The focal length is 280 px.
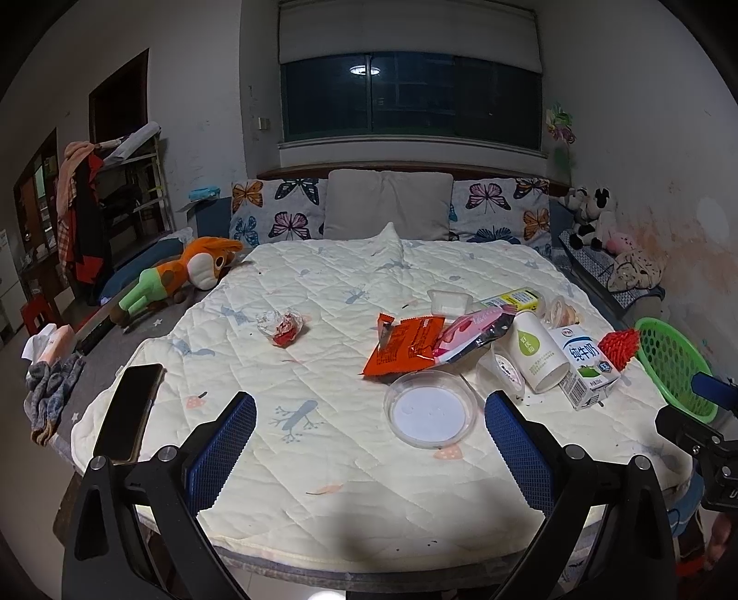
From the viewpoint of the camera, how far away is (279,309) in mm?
464

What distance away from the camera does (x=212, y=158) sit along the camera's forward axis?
1370 millimetres

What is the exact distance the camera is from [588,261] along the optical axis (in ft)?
3.555

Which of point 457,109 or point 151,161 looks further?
point 457,109

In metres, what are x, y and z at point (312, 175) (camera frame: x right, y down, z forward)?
(-0.299, -0.743, 1.382)

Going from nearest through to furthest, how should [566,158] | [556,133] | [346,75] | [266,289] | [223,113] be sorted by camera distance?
[266,289]
[556,133]
[223,113]
[566,158]
[346,75]

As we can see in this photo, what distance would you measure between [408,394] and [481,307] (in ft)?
0.477

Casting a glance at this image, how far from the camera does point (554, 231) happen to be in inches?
49.93

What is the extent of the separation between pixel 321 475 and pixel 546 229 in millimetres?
1481

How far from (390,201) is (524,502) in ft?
4.050

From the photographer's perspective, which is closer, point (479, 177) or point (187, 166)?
point (479, 177)

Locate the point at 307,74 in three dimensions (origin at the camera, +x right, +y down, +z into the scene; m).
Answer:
(-0.478, -1.891, 1.608)

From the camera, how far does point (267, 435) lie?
0.259 m

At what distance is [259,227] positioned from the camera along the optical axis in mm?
1267

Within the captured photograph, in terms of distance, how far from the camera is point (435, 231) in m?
1.235

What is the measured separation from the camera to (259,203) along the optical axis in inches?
48.69

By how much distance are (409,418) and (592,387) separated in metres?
0.209

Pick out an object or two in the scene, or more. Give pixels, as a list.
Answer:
- black phone (130, 410)
- clear plastic lid (431, 409)
- crumpled red-and-clear wrapper (282, 323)
